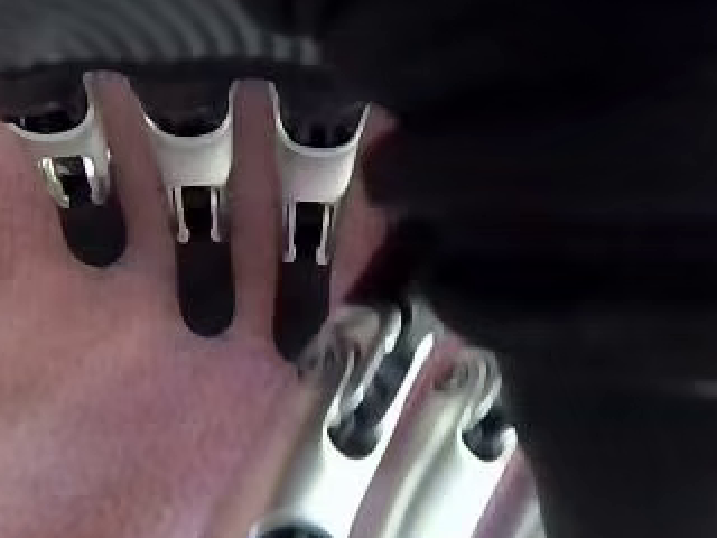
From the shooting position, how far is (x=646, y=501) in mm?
63

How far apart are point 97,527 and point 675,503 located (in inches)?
5.68

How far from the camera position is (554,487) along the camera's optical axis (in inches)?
2.70

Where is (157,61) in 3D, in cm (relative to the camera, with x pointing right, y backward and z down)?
(-2.7, -9.2, -2.8)

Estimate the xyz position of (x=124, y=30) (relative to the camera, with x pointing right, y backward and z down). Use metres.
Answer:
(-0.030, -0.086, -0.030)

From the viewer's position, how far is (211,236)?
0.486ft

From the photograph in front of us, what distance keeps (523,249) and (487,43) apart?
17 mm

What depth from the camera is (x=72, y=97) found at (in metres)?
0.11

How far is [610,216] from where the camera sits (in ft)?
0.19

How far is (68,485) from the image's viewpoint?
158mm

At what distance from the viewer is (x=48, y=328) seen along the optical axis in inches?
6.05

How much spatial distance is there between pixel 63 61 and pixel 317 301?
0.264 feet

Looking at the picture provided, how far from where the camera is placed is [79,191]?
0.13 m

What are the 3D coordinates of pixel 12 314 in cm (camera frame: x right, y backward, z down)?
(-8.1, -15.0, 1.1)

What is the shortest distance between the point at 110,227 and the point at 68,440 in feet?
0.18

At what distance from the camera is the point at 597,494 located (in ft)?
0.21
